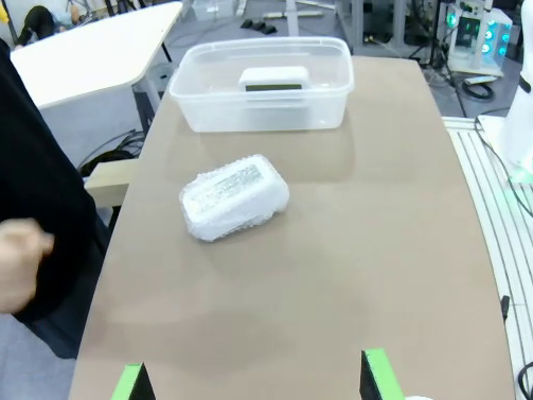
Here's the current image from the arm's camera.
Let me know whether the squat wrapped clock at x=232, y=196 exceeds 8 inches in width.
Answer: No.
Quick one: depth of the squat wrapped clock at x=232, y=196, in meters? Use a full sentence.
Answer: The range from the camera to the squat wrapped clock at x=232, y=196 is 0.539 meters.
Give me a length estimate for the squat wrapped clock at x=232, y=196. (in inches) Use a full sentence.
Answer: Taking its longest dimension, the squat wrapped clock at x=232, y=196 measures about 6.0 inches.
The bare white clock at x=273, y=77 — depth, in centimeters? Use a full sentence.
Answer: The depth of the bare white clock at x=273, y=77 is 67.6 centimeters.
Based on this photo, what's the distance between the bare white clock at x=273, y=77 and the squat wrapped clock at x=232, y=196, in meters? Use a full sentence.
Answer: The segment joining the bare white clock at x=273, y=77 and the squat wrapped clock at x=232, y=196 has a length of 0.298 meters.
